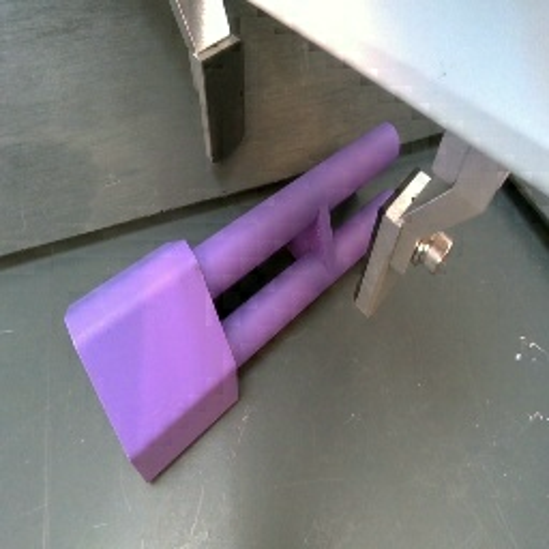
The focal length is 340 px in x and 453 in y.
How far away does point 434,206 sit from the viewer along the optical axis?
0.328ft

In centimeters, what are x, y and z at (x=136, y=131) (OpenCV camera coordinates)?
(-6.5, -5.4, 16.5)

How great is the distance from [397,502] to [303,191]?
0.10 meters

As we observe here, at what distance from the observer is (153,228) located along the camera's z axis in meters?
0.18

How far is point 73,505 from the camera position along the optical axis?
0.12 m

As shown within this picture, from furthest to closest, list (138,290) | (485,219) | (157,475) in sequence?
(485,219), (157,475), (138,290)

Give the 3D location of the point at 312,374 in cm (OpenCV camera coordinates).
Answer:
(1.9, 3.2, 14.6)

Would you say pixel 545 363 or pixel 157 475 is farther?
pixel 545 363

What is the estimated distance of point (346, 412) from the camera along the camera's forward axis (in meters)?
0.14

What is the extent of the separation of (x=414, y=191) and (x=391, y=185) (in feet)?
0.31

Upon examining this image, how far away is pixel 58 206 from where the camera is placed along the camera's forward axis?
16.3 centimetres

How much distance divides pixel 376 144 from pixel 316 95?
47mm

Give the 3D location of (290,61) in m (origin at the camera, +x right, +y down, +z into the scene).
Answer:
(0.012, -0.086, 0.178)

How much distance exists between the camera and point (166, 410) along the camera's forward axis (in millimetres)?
108

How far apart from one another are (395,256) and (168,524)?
108 millimetres

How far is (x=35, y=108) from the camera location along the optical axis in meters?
0.15

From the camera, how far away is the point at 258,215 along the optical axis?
0.13 meters

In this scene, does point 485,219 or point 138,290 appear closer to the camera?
point 138,290

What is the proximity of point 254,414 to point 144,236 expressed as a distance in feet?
0.30

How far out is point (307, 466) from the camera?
0.13 m

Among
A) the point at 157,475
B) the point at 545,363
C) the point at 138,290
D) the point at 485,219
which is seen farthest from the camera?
the point at 485,219

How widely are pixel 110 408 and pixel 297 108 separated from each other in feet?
0.47

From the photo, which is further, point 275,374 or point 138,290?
point 275,374
